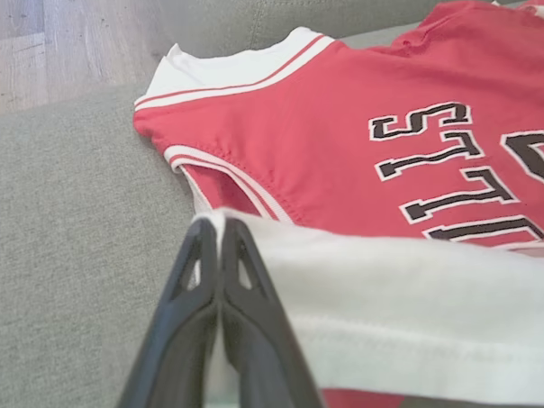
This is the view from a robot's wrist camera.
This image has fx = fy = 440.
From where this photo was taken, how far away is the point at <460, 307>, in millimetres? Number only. 124
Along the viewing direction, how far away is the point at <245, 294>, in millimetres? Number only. 79
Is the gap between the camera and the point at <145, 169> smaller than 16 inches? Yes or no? Yes
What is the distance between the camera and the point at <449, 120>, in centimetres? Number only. 28.1
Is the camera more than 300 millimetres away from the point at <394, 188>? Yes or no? No
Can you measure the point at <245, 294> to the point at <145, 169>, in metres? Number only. 0.199
